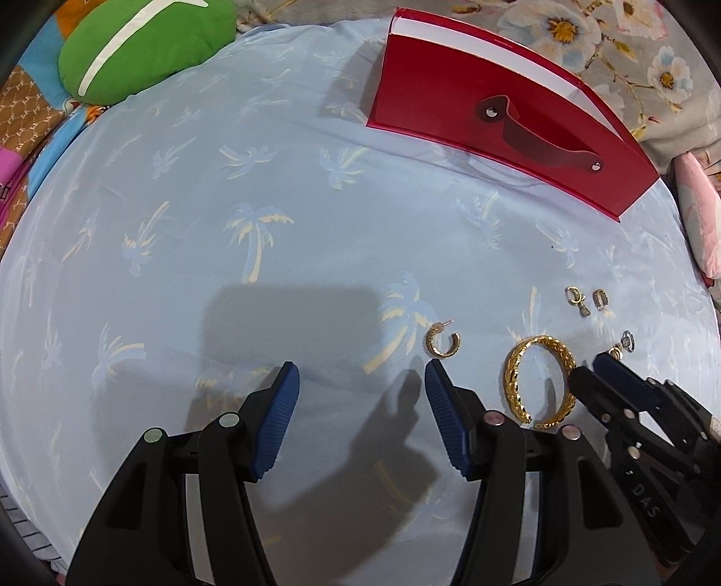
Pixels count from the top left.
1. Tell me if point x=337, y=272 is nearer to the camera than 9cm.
No
